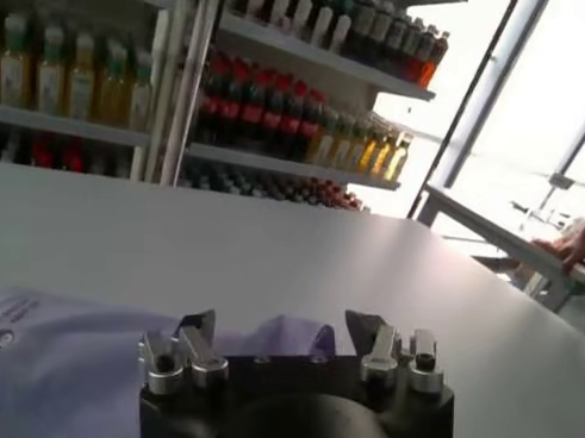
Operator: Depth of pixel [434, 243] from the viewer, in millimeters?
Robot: 838
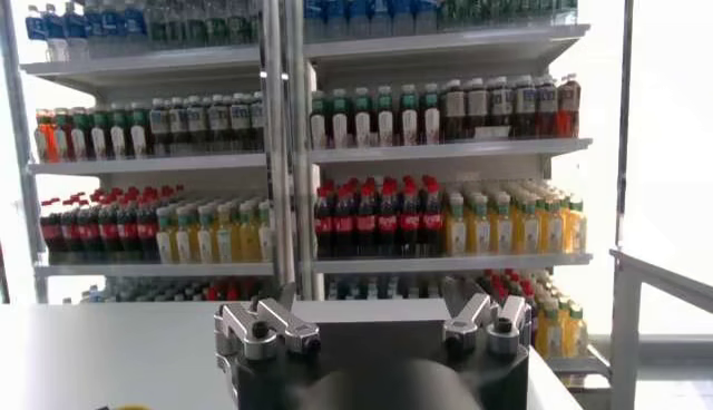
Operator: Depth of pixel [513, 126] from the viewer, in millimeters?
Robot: 1165
